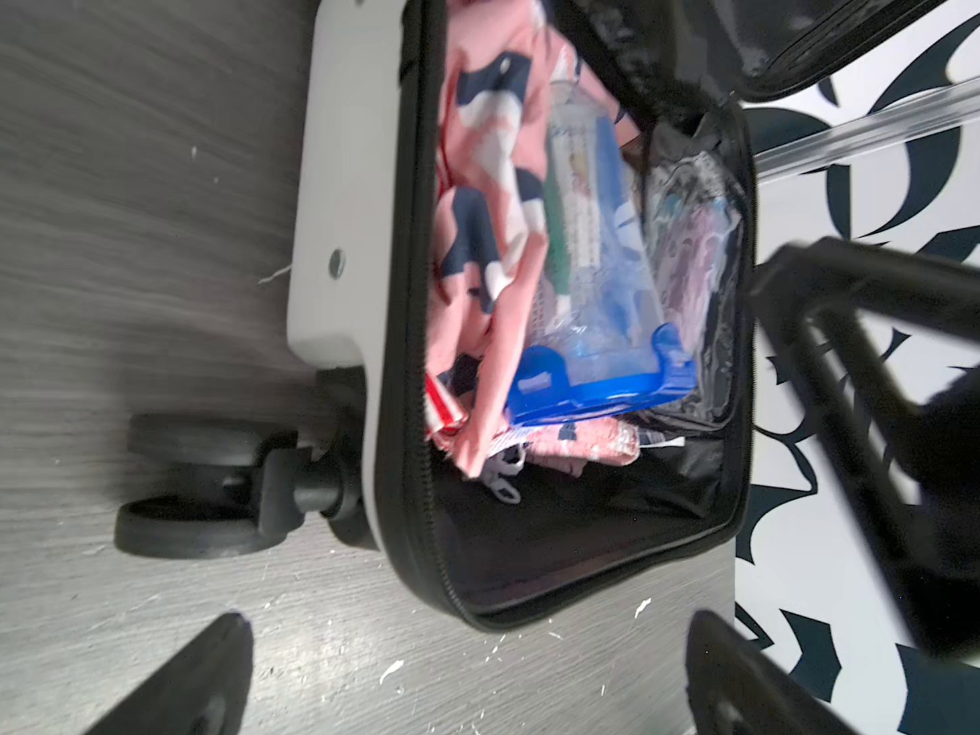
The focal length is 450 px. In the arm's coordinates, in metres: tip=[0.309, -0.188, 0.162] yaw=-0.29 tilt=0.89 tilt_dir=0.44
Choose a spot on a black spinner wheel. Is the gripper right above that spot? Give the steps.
Black spinner wheel: pixel (193, 487)
Going straight down, the gripper lands at: (278, 553)
Error right in the picture ≈ -0.025 m
Error up in the picture ≈ 0.023 m
Picture right, in the arm's axes = (cos(yaw), sin(yaw)) = (cos(-0.29), sin(-0.29)) = (0.958, -0.286)
Picture up, in the arm's axes = (-sin(yaw), cos(yaw)) = (0.286, 0.958)
Move = error right × picture right + error up × picture up = -0.025 × (0.958, -0.286) + 0.023 × (0.286, 0.958) = (-0.017, 0.029) m
Target = tip + move = (0.309, -0.188) + (-0.017, 0.029) = (0.292, -0.159) m
Length of the move = √((-0.017)² + 0.029²) = 0.034 m
Lined up (within 0.02 m)? 0.034 ≥ 0.02, so no
